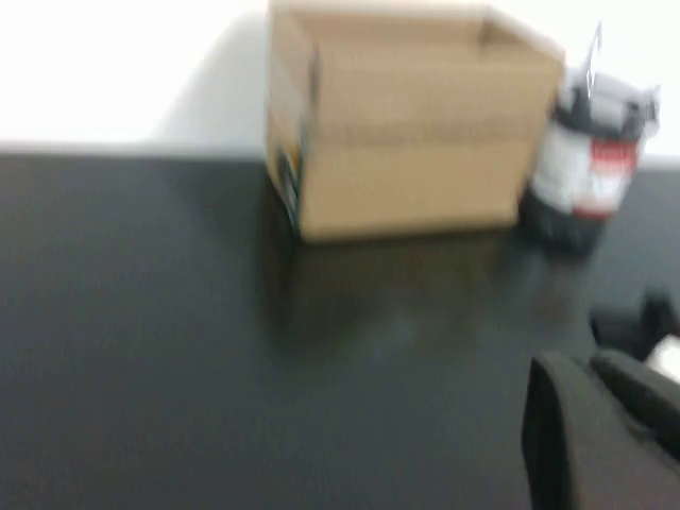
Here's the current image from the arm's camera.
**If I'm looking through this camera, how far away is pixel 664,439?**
~3.2 inches

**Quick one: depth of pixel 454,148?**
~19.7 inches

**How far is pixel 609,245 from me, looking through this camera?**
~21.4 inches

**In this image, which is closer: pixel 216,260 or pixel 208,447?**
pixel 208,447

